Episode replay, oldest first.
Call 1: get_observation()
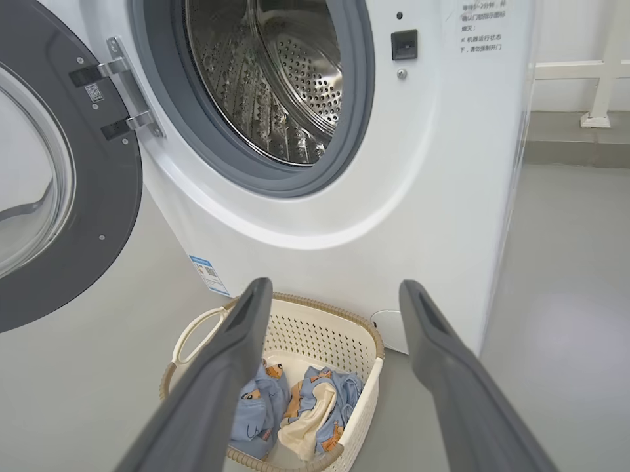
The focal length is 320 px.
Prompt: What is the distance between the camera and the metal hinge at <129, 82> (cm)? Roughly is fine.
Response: 44 centimetres.

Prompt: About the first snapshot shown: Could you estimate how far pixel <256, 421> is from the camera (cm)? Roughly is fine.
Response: 43 centimetres.

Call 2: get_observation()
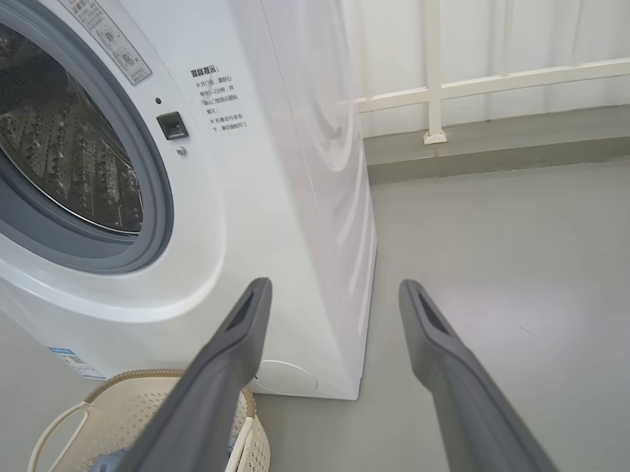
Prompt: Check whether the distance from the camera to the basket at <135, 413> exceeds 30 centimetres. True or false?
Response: True.

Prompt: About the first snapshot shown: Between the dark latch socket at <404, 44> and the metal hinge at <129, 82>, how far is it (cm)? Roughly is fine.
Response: 37 centimetres.

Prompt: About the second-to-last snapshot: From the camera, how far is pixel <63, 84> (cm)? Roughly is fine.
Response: 38 centimetres.

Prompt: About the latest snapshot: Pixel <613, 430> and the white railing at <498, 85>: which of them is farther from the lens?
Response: The white railing at <498, 85>.

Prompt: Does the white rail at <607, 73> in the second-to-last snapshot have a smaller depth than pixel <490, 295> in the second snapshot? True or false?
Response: False.

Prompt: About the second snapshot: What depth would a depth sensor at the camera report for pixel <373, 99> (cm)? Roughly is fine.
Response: 99 centimetres.

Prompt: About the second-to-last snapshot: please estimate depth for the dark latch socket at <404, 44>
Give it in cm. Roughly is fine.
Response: 26 centimetres.

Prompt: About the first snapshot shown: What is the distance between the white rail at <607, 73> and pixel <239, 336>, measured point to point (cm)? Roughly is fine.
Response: 112 centimetres.

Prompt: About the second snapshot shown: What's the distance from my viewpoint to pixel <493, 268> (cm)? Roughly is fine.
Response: 65 centimetres.

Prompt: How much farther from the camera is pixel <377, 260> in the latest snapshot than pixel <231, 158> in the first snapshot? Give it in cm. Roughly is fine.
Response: 28 centimetres.

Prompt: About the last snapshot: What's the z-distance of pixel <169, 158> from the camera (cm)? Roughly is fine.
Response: 30 centimetres.

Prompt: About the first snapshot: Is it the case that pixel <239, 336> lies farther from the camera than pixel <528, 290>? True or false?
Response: False.

